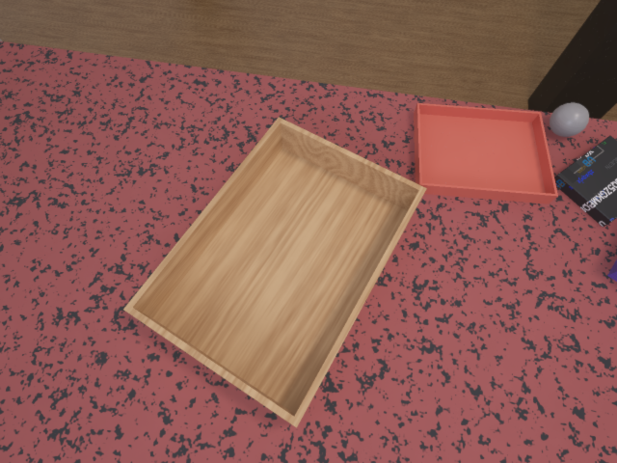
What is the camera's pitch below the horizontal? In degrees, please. Approximately 66°
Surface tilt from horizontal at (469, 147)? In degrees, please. Approximately 0°
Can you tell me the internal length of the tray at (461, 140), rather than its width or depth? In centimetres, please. Approximately 15 cm
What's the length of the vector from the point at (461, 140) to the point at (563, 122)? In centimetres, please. Approximately 12 cm
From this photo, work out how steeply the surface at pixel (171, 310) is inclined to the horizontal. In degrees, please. Approximately 0°
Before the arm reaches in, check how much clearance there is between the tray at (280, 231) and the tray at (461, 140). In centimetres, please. Approximately 2 cm
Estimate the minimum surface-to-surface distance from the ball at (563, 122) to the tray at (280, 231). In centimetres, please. Approximately 21 cm
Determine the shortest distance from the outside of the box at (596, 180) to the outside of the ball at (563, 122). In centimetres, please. Approximately 2 cm
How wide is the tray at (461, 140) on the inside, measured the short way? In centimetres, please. Approximately 11 cm
